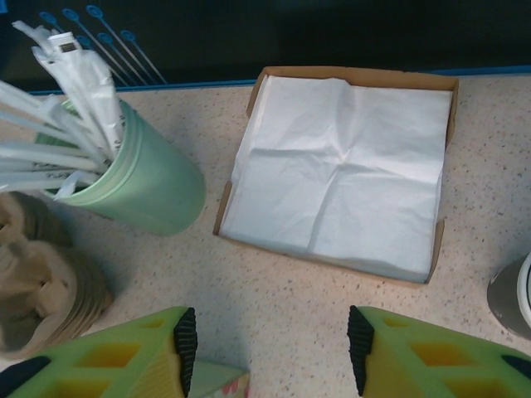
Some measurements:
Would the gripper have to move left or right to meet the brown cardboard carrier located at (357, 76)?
right
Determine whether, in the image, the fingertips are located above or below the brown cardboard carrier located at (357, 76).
below
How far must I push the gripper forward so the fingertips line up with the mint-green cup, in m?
about 0.221 m
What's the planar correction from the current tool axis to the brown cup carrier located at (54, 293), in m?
0.244 m left; 0.183 m down
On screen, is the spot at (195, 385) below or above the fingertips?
below
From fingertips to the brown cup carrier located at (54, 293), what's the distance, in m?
about 0.372 m
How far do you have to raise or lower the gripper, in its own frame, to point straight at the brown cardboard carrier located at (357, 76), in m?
0.039 m up
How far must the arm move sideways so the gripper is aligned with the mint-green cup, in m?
0.116 m left
